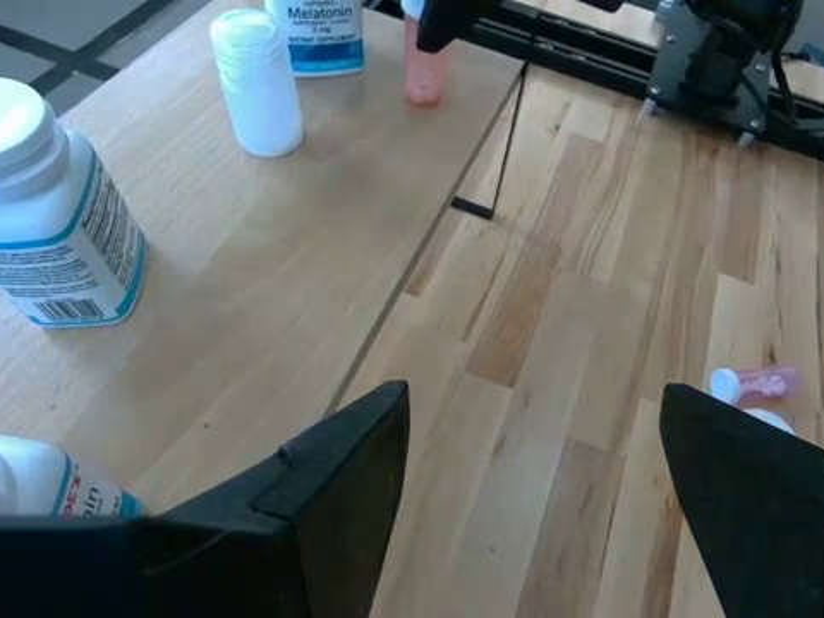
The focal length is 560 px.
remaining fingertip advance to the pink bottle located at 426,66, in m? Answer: 0.240 m
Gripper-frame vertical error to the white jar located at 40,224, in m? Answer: up 0.022 m
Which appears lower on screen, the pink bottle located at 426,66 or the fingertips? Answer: the fingertips
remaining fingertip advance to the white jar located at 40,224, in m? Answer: 0.081 m
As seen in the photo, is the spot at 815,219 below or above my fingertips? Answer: above
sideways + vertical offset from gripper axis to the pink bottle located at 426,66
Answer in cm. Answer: left 5.0 cm / up 8.0 cm
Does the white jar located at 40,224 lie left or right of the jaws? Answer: left
